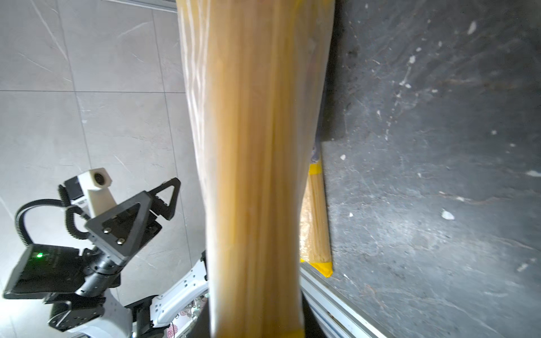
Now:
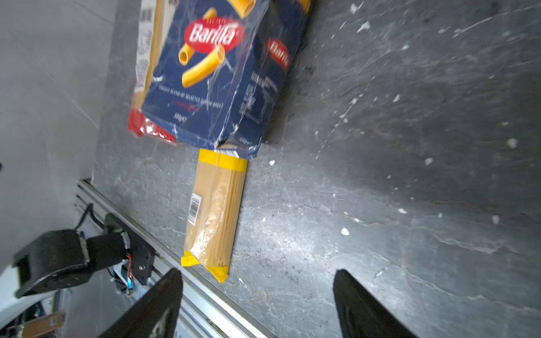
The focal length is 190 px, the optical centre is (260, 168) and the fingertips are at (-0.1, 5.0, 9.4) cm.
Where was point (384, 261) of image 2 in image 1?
[525, 250]
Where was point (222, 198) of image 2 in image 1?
[306, 201]
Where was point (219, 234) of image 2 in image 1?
[312, 233]
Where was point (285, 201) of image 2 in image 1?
[366, 192]
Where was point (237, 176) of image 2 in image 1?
[313, 178]
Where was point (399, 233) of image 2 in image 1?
[539, 206]
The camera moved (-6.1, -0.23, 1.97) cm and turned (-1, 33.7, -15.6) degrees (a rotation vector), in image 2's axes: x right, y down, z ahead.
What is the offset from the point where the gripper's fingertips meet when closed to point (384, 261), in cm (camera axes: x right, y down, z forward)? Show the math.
Match in image 1: (525, 250)
Lens distortion: small
Without the rotation = (525, 250) rotated by (1, -33.7, 15.6) degrees = (315, 249)
Shift in x = 315 - 384 = -69 px
Pixels from centre = 315 - 260 = 55 px
Depth = (focal length × move right - pixels from centre × move ahead) / shift = (190 × (-6.1) - 55 × 1.97) / (-69) = (-1159 - 108.35) / (-69) = -1267.35 / (-69) = 18.4 cm
Right of the camera ≈ 12.1 cm
Down from the camera ≈ 8.5 cm
Offset = (right, down, depth) - fingertips = (12.1, 8.5, 18.4) - (-0.1, 5.0, 9.4) = (12.2, 3.5, 9.0) cm
Between the fingers? no
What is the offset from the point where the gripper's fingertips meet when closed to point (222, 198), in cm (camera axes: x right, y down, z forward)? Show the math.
Match in image 1: (306, 201)
Lens distortion: small
Without the rotation = (306, 201) rotated by (1, -33.7, 15.6) degrees = (181, 195)
Shift in x = 181 - 222 = -41 px
Pixels from centre = 181 - 260 = -79 px
Depth = (focal length × move right - pixels from centre × move ahead) / shift = (190 × (-6.1) - (-79) × 1.97) / (-41) = (-1159 - (-155.63)) / (-41) = -1003.37 / (-41) = 24.5 cm
Right of the camera ≈ -4.8 cm
Down from the camera ≈ 3.6 cm
Offset = (right, down, depth) - fingertips = (-4.8, 3.6, 24.5) - (-0.1, 5.0, 9.4) = (-4.7, -1.4, 15.1) cm
Between the fingers? no
